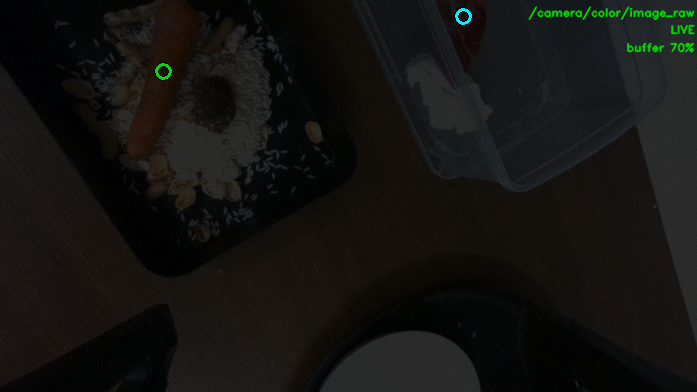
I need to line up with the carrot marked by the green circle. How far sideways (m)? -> left: 0.137
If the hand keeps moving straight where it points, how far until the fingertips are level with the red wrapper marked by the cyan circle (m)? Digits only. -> 0.298
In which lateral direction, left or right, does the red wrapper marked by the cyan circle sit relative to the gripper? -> right
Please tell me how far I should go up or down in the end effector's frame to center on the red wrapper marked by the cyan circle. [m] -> up: 0.079
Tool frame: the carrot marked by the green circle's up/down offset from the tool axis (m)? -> up: 0.041
